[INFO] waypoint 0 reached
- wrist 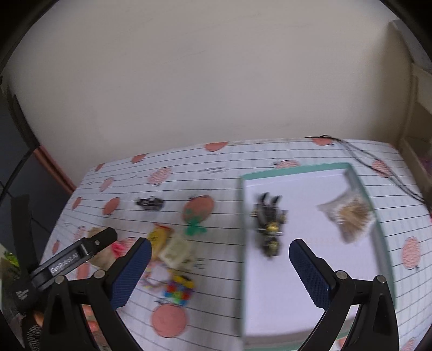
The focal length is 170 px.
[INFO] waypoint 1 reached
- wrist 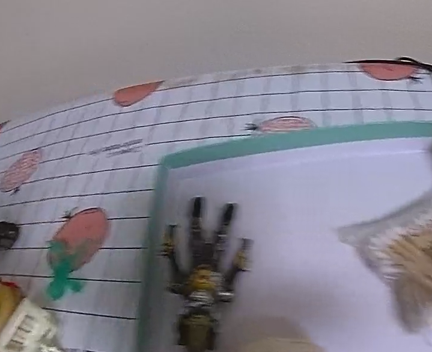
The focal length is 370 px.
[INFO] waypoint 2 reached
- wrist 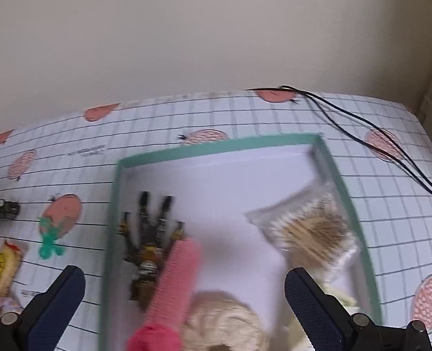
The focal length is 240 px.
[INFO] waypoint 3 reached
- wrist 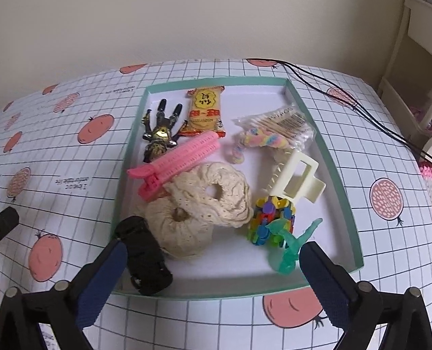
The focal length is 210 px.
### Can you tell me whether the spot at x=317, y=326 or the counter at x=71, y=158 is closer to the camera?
the spot at x=317, y=326

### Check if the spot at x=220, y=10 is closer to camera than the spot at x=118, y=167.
no

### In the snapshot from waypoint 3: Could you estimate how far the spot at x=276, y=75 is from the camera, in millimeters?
about 361mm

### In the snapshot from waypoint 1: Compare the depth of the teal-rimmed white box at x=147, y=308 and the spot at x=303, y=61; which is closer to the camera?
the teal-rimmed white box at x=147, y=308

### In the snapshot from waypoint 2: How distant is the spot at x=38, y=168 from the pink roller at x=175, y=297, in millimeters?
about 315mm

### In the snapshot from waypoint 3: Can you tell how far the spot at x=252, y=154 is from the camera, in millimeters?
about 248mm

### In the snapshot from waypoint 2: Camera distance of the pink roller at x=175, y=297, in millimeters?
about 157mm

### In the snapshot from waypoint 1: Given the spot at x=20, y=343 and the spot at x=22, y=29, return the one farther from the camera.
the spot at x=22, y=29

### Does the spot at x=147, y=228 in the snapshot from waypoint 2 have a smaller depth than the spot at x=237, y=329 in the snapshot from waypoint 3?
no

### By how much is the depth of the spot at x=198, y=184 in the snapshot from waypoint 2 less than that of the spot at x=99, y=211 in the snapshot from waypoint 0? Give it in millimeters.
159mm

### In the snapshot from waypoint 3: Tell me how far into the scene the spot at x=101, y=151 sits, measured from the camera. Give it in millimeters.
about 268mm

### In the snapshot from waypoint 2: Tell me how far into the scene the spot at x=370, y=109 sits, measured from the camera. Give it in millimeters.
about 322mm

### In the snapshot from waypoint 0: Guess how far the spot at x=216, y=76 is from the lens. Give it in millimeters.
about 356mm

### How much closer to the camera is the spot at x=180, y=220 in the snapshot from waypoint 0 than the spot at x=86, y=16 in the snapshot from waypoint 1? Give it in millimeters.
125mm

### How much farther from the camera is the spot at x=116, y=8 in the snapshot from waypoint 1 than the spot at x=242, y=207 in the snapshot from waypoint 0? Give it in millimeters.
129mm

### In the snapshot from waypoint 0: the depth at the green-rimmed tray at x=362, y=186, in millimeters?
about 217mm

